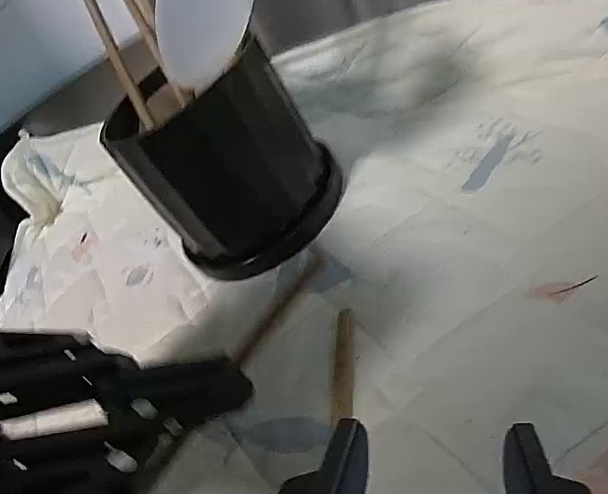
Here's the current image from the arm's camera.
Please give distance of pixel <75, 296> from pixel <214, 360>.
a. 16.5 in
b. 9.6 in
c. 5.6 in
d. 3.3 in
b
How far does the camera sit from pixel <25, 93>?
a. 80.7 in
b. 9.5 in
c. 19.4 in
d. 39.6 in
c
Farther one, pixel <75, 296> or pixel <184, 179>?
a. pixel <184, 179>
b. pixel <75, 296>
b
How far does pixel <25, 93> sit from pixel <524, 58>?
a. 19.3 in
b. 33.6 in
a
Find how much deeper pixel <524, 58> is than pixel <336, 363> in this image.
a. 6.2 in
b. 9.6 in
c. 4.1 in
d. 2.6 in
d
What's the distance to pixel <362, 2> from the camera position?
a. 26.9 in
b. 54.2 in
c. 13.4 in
c
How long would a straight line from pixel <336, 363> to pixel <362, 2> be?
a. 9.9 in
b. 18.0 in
a
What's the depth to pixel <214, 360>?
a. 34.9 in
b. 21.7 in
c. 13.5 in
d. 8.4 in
d
